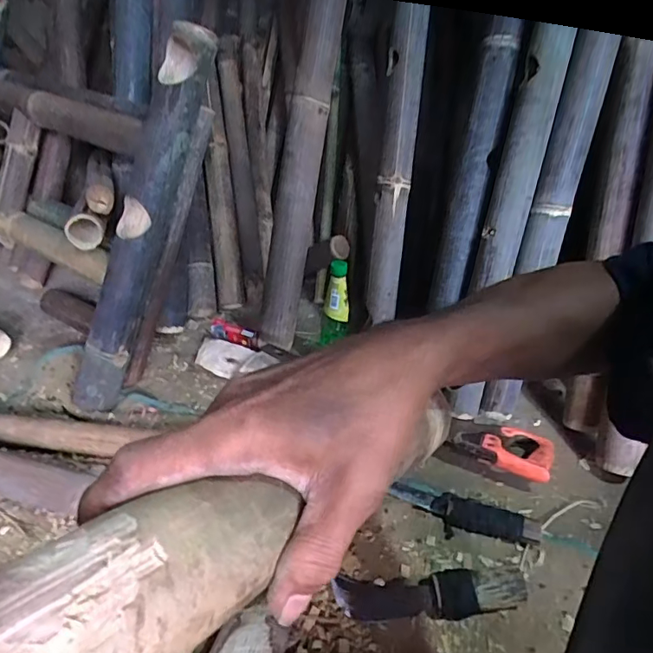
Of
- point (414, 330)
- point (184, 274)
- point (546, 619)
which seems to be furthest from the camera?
point (184, 274)

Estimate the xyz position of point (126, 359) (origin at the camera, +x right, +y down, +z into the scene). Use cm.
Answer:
(-33.0, 5.5, 83.2)

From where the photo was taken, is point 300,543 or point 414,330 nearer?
point 300,543

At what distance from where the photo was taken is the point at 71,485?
66.7 cm

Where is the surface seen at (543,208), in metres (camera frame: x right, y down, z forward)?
(0.341, -0.186, 0.790)

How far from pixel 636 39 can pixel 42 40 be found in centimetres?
159.9

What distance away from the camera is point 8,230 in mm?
901

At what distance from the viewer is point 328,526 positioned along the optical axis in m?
0.21

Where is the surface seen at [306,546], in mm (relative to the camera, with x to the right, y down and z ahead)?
(-9, 93, 211)

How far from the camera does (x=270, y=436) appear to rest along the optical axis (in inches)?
8.33

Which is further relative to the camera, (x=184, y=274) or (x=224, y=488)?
(x=184, y=274)

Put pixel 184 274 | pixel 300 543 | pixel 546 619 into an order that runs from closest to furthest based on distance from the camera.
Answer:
1. pixel 300 543
2. pixel 546 619
3. pixel 184 274

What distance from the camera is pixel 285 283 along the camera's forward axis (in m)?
0.98

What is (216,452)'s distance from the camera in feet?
0.69

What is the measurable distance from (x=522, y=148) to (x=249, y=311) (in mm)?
649

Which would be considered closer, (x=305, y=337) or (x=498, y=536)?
(x=498, y=536)

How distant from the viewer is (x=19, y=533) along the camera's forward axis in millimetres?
655

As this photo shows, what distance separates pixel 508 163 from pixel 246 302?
2.029 ft

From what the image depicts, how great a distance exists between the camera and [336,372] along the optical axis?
0.23m

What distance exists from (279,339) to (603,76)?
0.68 m

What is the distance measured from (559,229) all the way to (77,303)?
0.90m

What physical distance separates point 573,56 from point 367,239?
460 mm

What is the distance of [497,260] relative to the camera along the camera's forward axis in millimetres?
819
